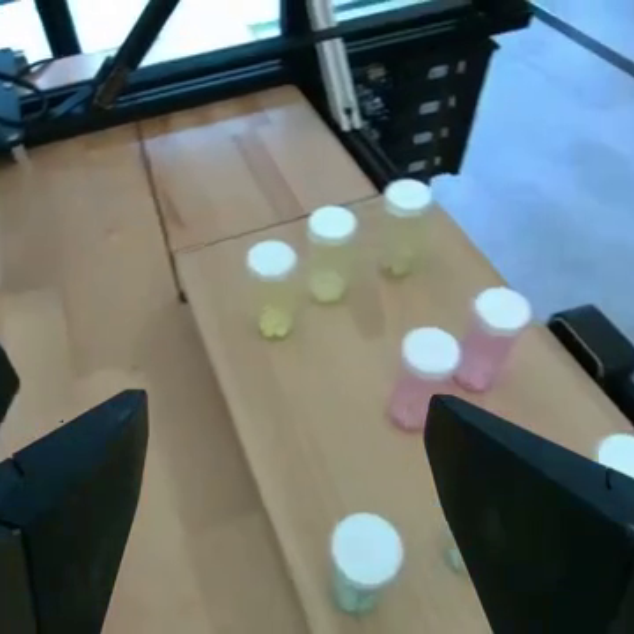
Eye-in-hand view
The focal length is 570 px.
Suppose a straight sweep across the picture passes the pink bottle at <430, 346> and then the white-capped bottle at <273, 261>. Does it end on the right or left side?

Left.

If the white-capped bottle at <273, 261> were pulled directly toward the small bottle at <501, 307>, would it move to the left or right in the image?

Right.

Suppose the small bottle at <501, 307> leans over sideways onto the white cap at <367, 548>. Which side of the small bottle at <501, 307> should be propped, right or left, camera's view?

Left.

If the items were listed from top to bottom as they appear in the image, would the white cap at <367, 548> come before the small bottle at <501, 307>?

No.

To crop the white-capped bottle at <273, 261> out of the photo while keeping the white cap at <367, 548>, which edge should you trim from: bottom or top?

Top.

